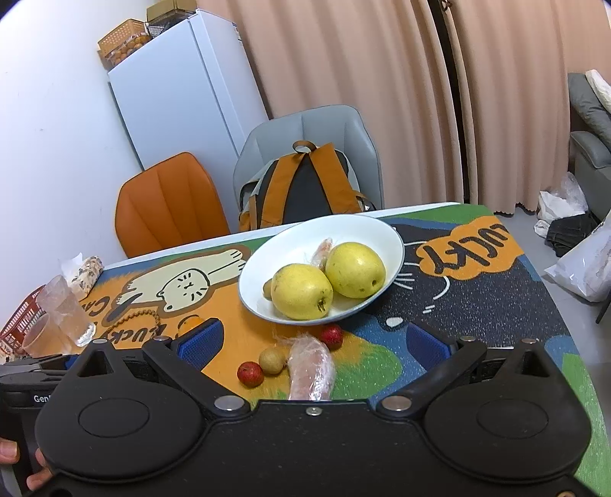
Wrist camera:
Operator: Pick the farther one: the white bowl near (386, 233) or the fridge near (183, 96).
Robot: the fridge
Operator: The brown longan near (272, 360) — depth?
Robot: 25.8cm
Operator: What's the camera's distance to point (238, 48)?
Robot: 108.4cm
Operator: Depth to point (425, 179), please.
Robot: 147.8cm
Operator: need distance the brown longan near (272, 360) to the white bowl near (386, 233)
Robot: 20.7cm
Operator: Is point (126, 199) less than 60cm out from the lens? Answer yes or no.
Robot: no
